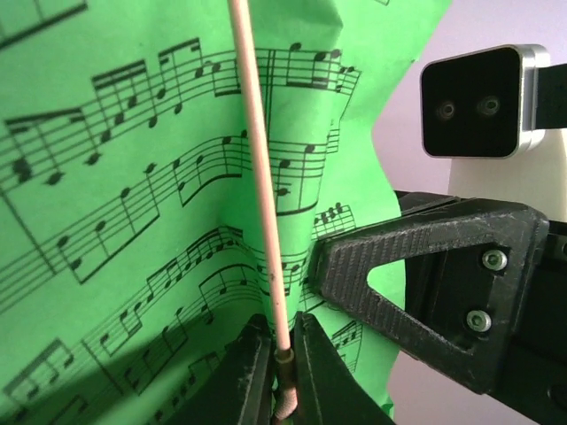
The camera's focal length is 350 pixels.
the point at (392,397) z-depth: 22.6 inches.
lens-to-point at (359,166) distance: 3.9 inches.
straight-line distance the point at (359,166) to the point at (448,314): 2.5 inches.
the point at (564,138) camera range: 5.1 inches.
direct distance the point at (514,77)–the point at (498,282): 2.9 inches.
